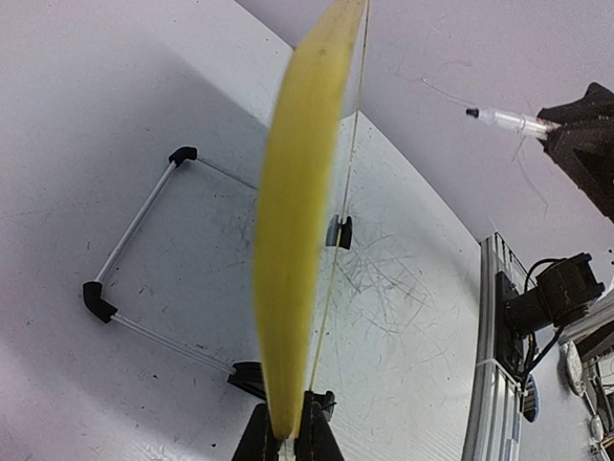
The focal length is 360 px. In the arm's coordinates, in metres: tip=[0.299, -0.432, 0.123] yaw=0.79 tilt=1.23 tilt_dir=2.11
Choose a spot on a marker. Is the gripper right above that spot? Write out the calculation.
Marker: pixel (526, 125)
Going straight down, the gripper lands at: (171, 441)
Offset right in the image ≈ 0.081 m
Offset up in the image ≈ 0.114 m
Image right, in the arm's axes = (cos(yaw), sin(yaw)) = (cos(0.79), sin(0.79)) = (0.704, 0.710)
Image up, in the arm's axes = (-sin(yaw), cos(yaw)) = (-0.710, 0.704)
Move = offset right · image right + offset up · image up = 0.081 · (0.704, 0.710) + 0.114 · (-0.710, 0.704) = (-0.024, 0.138) m
Goal = tip + move = (0.299, -0.432) + (-0.024, 0.138) = (0.275, -0.294) m
Distance to move = √((-0.024)² + 0.138²) = 0.140 m
Lined up (within 0.02 m)? 0.140 ≥ 0.02, so no
